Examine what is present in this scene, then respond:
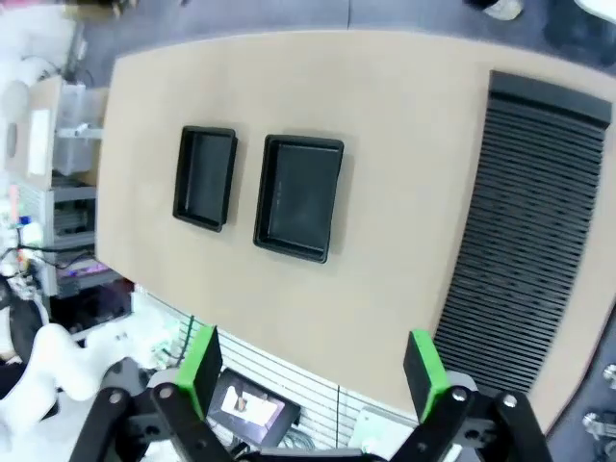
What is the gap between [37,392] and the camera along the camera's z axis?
590 millimetres

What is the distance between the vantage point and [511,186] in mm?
399

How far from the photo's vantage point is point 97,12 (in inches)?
77.53

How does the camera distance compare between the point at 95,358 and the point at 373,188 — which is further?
the point at 95,358

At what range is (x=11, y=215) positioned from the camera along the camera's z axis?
1.797 metres

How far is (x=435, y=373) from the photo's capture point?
0.339ft

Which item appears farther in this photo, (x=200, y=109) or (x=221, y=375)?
(x=221, y=375)

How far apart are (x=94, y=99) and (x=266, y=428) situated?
2.026m

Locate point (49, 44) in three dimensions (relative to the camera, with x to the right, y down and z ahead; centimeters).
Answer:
(-241.6, -183.9, 217.4)

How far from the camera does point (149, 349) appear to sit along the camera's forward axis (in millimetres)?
929

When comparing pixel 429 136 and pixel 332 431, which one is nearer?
pixel 429 136

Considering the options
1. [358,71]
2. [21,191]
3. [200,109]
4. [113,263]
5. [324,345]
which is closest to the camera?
[358,71]

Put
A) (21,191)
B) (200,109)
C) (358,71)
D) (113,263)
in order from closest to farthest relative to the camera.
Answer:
1. (358,71)
2. (200,109)
3. (113,263)
4. (21,191)

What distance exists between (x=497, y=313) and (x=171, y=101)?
746mm

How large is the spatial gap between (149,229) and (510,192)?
0.746m

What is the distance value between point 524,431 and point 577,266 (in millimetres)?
426

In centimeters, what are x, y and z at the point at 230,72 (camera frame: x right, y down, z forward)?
(-14.9, -32.5, 60.1)

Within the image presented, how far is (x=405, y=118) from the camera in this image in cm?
47.1

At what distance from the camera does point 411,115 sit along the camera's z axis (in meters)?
0.466

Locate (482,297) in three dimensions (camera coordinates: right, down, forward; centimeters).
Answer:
(24.5, 8.0, 43.6)

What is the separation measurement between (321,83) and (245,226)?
0.290 m

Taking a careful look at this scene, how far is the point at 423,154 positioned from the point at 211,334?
1.411 ft

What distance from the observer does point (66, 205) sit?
199.4 cm
